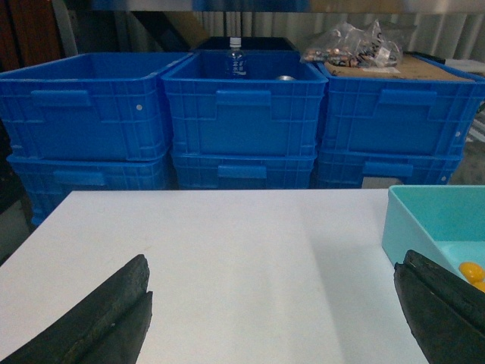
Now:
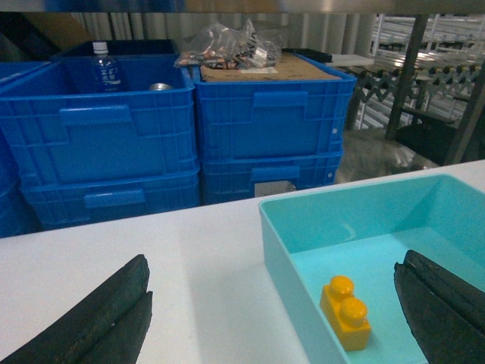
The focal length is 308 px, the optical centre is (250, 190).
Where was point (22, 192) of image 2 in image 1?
[171, 157]
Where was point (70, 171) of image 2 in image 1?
[211, 143]
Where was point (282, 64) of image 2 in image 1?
[403, 64]
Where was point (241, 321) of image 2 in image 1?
[363, 288]
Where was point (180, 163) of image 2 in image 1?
[302, 148]
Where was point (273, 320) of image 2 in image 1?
[393, 292]
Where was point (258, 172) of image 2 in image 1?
[371, 166]
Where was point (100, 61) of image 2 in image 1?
[233, 54]
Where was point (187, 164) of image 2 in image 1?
[308, 150]
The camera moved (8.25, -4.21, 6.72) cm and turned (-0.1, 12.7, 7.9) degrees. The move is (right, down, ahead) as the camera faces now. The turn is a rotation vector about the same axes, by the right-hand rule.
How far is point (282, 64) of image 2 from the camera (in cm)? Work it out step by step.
In image 1: (403, 64)
Lens distortion: small
Without the rotation = (403, 64) rotated by (0.1, -12.7, -7.9) degrees = (309, 59)
Parallax in x = 309 − 282 = 27 px
Pixels from centre = 309 − 250 = 59 px
Depth = (focal length × move right − pixels from centre × move ahead) / parallax = (308 × 8.25 − 59 × 6.72) / 27 = (2541 − 396.48) / 27 = 2144.52 / 27 = 79.4 cm
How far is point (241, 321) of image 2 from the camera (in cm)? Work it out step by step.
In image 1: (363, 288)
Lens distortion: small
Without the rotation = (363, 288) rotated by (0.1, -12.7, -7.9) degrees = (302, 271)
Parallax in x = 302 − 241 = 61 px
Pixels from centre = 302 − 250 = 52 px
Depth = (focal length × move right − pixels from centre × move ahead) / parallax = (308 × 8.25 − 52 × 6.72) / 61 = (2541 − 349.44) / 61 = 2191.56 / 61 = 35.9 cm
